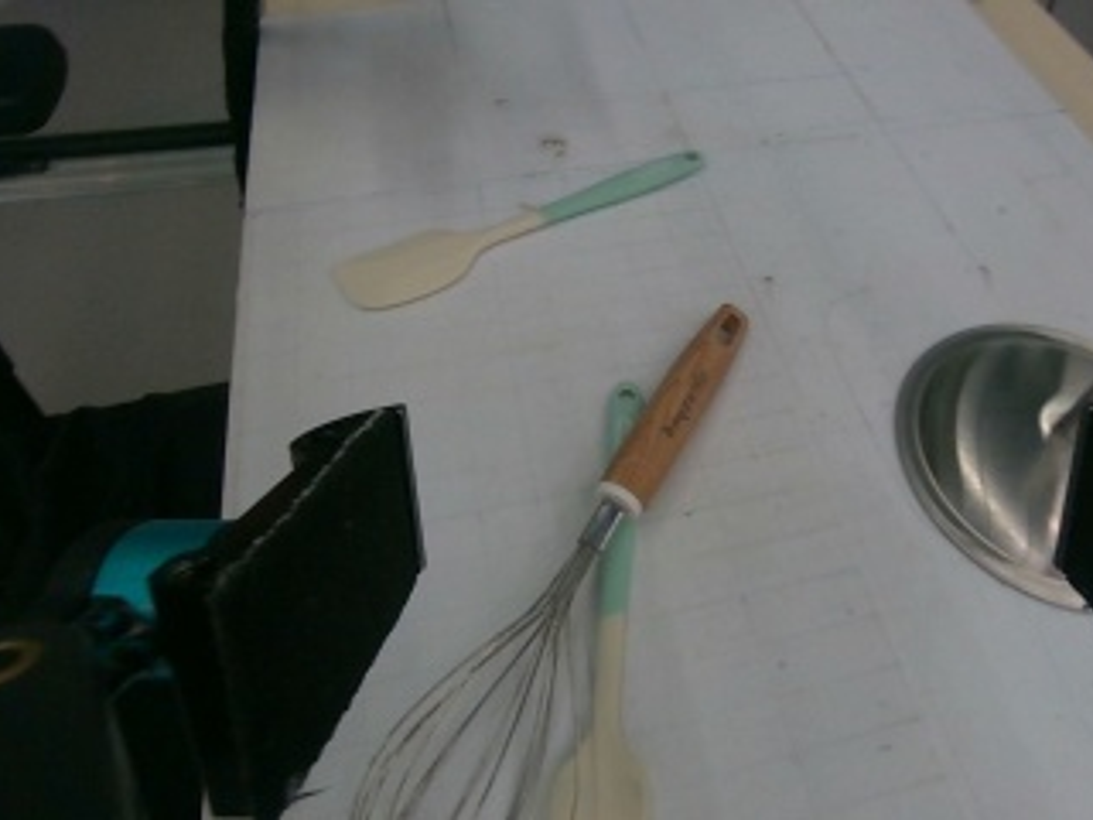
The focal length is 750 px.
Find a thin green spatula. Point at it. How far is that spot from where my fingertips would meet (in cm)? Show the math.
Where the fingertips would meet: pixel (718, 451), depth: about 11.2 cm
Thin green spatula: pixel (411, 268), depth: about 37.1 cm
Forward = object depth - fingertip depth = 37.1 - 11.2 = 25.9 cm
Right of the fingertips: about -13.3 cm
Down from the fingertips: about -7.7 cm
Straight-line distance = sqrt(forward^2 + right^2 + down^2) = sqrt(25.9^2 + (-13.3)^2 + (-7.7)^2) = 30.1 cm
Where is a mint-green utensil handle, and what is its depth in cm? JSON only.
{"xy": [660, 172], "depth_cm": 42.3}
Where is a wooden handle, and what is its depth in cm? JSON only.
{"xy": [691, 384], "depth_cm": 31.9}
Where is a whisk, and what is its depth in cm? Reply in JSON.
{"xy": [459, 763], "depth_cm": 24.9}
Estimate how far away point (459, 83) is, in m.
0.463
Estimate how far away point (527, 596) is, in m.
0.283
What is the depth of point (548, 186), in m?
0.414
